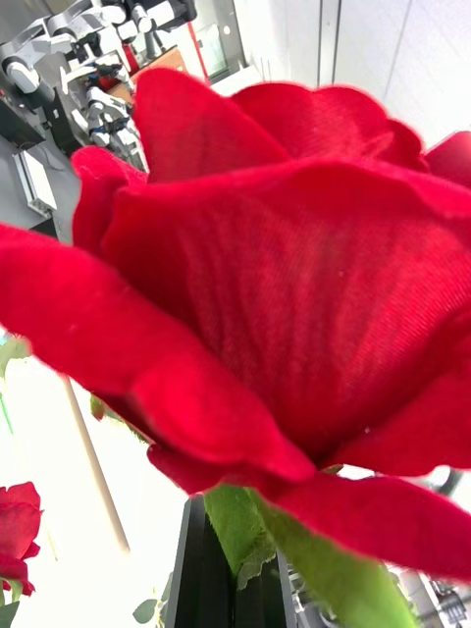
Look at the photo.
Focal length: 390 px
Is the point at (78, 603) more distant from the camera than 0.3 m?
yes
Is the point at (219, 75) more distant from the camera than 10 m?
no
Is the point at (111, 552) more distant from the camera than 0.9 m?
no
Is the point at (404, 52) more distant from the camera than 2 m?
yes
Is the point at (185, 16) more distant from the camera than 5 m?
no
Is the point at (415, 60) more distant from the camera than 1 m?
yes
